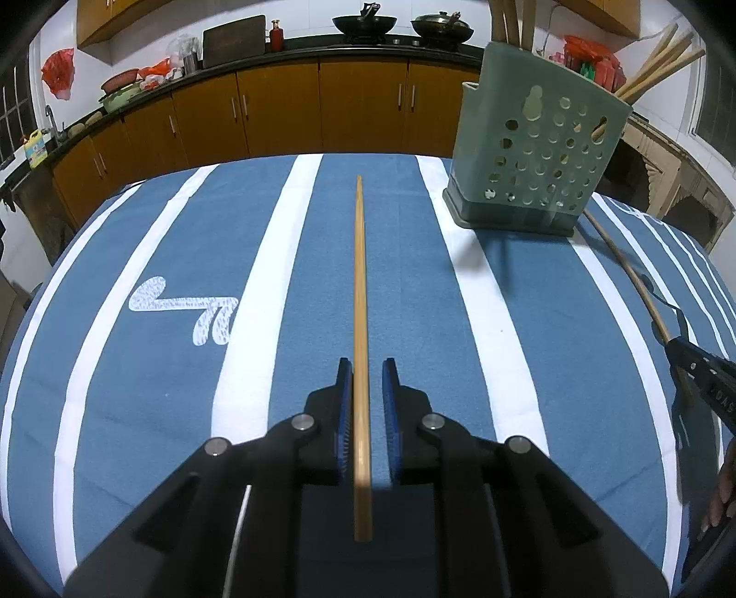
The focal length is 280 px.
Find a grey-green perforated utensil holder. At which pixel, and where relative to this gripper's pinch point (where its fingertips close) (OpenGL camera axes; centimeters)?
(536, 152), offset (11.9, 13.8, -2.1)

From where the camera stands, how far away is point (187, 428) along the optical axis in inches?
4.16

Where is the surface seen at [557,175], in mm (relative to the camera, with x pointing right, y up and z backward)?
(147, 96, -166)

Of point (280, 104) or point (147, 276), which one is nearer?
point (147, 276)

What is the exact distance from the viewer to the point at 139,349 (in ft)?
0.424

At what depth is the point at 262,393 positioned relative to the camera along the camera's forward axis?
0.398 ft

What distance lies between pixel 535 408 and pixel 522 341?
0.133 feet

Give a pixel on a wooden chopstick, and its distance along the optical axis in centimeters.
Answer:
(360,322), 14.2 centimeters

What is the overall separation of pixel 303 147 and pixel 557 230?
1.292 metres

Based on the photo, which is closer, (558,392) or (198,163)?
(558,392)

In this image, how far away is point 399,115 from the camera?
42.61 inches

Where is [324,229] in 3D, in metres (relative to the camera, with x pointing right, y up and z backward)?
(-0.031, 0.051, -0.199)

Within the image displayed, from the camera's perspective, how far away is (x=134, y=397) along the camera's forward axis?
11.0 cm

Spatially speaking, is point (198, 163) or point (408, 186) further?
point (198, 163)

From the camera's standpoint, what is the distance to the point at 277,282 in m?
0.166

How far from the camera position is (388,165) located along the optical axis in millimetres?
270

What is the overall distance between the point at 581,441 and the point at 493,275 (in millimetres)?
120

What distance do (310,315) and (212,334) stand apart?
58 millimetres

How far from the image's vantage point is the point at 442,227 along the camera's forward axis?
20.6 cm
